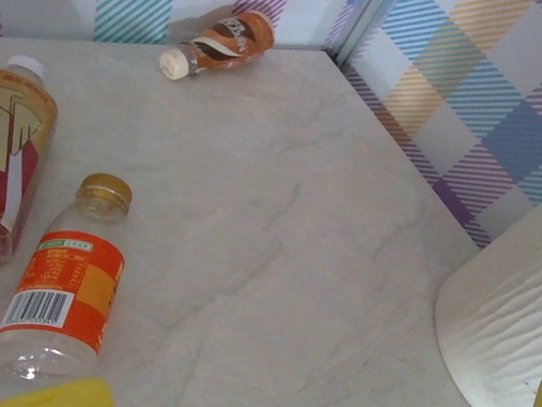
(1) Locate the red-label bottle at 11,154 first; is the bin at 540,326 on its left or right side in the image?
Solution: right
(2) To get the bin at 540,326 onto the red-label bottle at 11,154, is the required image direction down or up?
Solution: up
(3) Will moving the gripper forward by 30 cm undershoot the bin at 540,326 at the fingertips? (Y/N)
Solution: N
